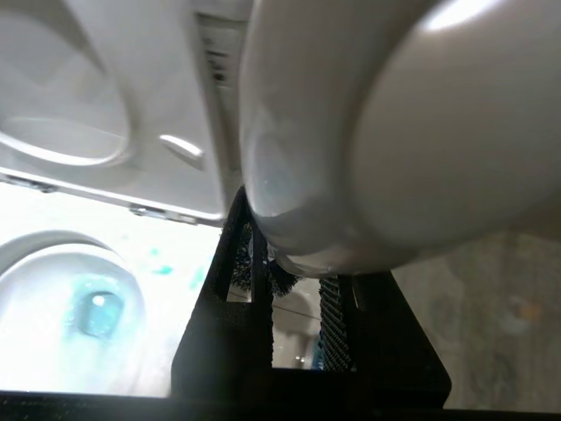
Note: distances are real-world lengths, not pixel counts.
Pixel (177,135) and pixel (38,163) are 24.7 cm apart.
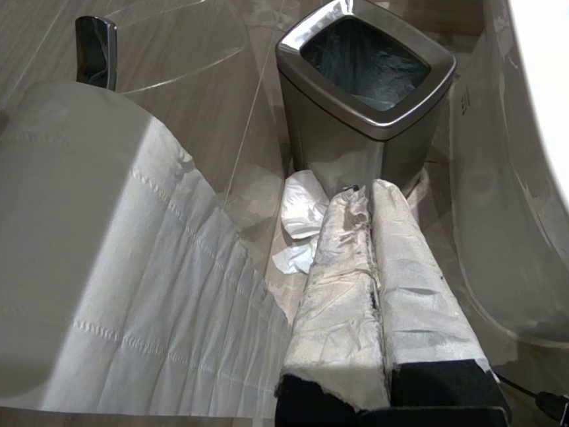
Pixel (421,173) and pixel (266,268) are 35.1 cm apart.
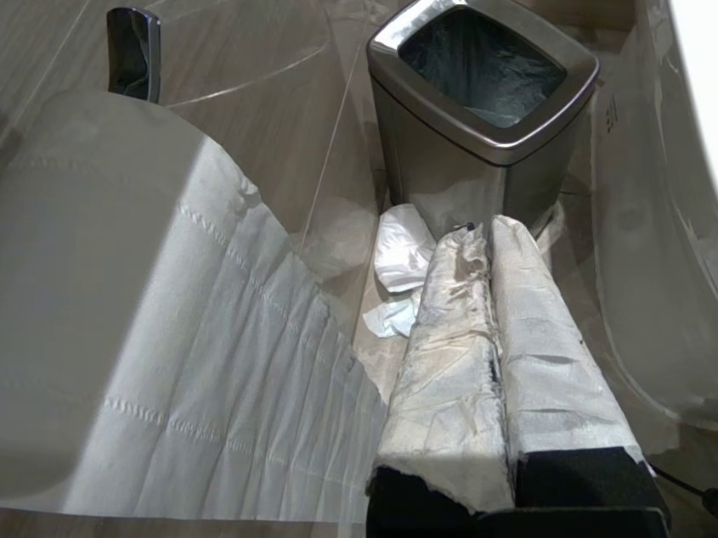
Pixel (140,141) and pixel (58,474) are 8.2 cm apart.
